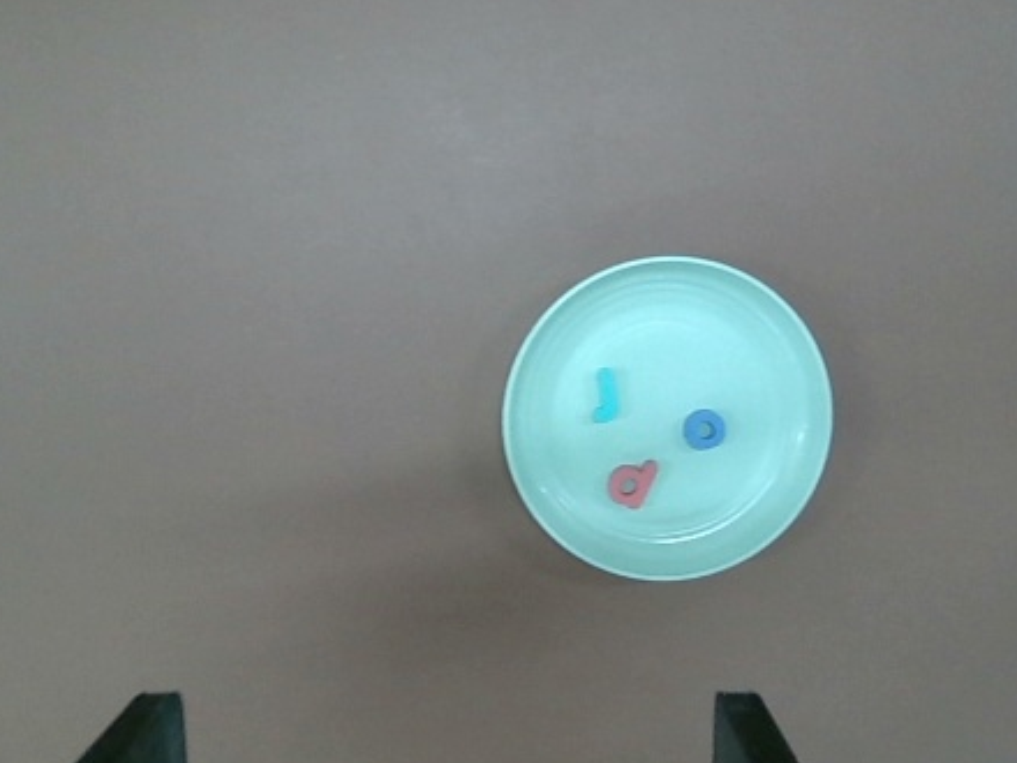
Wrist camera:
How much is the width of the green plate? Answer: 19.8cm
